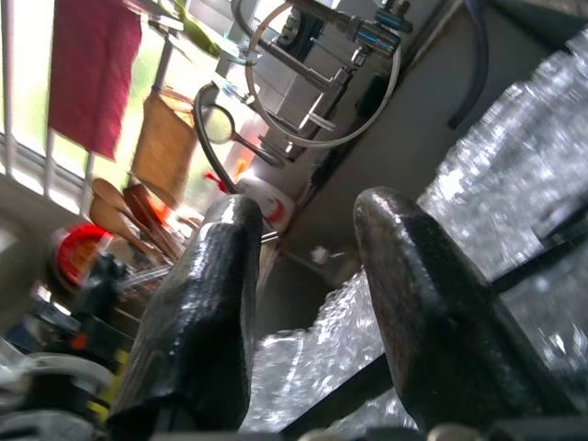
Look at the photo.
**Question:** What distance is pixel [382, 75] from the camera at?
**Answer:** Looks like 51.4 cm.

**Question:** By how much does the camera's distance to pixel [37, 206] exceed its distance to pixel [299, 140]?
**Answer:** It's 33.0 cm farther away.

**Question:** What's the camera's distance to pixel [372, 209]?
**Answer:** Approximately 8.9 cm.

**Question:** the depth at pixel [355, 157]?
**Answer:** Approximately 58.2 cm.

